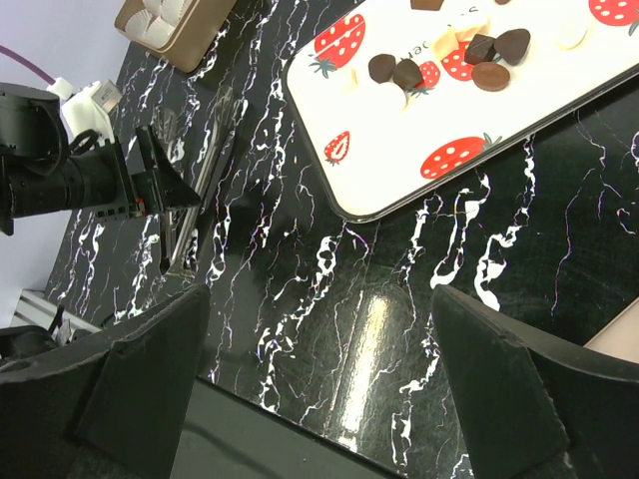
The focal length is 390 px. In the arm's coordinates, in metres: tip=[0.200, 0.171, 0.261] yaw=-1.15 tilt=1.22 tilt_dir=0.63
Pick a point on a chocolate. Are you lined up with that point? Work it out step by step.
Chocolate: pixel (491, 76)
Where the gripper would land if it went straight down: (452, 332)
Error right in the picture ≈ 0.066 m
Error up in the picture ≈ 0.238 m
Picture right, in the arm's axes = (cos(yaw), sin(yaw)) = (cos(-1.15), sin(-1.15)) = (0.408, -0.913)
Picture up, in the arm's axes = (-sin(yaw), cos(yaw)) = (0.913, 0.408)
Move = error right * picture right + error up * picture up = 0.066 * (0.408, -0.913) + 0.238 * (0.913, 0.408) = (0.244, 0.037) m
Goal = tip + move = (0.200, 0.171) + (0.244, 0.037) = (0.444, 0.208) m
Distance to move = sqrt(0.244^2 + 0.037^2) = 0.247 m
Lined up (within 0.02 m)? 0.247 >= 0.02, so no
